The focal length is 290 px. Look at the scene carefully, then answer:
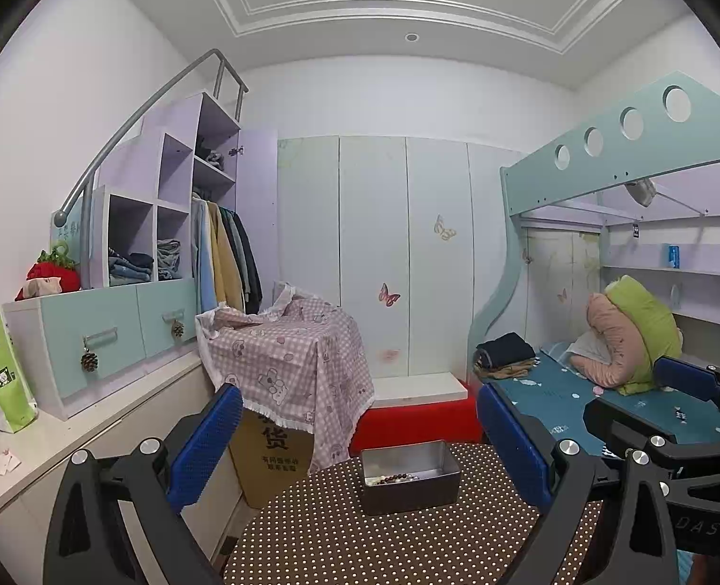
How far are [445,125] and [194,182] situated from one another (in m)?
1.55

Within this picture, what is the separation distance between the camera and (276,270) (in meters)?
1.61

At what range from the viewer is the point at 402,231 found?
1668mm

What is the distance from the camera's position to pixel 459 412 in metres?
1.39

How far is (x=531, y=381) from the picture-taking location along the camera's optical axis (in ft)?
4.38

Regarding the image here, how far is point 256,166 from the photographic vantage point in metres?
1.54

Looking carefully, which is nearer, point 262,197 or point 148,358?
point 148,358

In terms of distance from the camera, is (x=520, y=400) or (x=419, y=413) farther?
(x=419, y=413)

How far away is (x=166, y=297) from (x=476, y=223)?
1.66m

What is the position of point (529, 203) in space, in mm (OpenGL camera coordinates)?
(920, 490, -1357)

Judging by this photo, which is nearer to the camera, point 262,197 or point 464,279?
point 262,197

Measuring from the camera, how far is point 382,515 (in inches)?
13.47

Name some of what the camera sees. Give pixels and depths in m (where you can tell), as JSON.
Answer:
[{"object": "dotted bench", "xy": [361, 555], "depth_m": 0.264}, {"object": "metal tin", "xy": [411, 477]}]

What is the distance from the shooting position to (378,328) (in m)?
1.71

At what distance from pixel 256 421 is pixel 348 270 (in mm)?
982

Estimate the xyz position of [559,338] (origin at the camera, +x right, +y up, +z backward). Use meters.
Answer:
(1.395, -0.311, -1.699)

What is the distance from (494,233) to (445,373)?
3.020 ft

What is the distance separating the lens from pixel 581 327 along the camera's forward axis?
1686mm
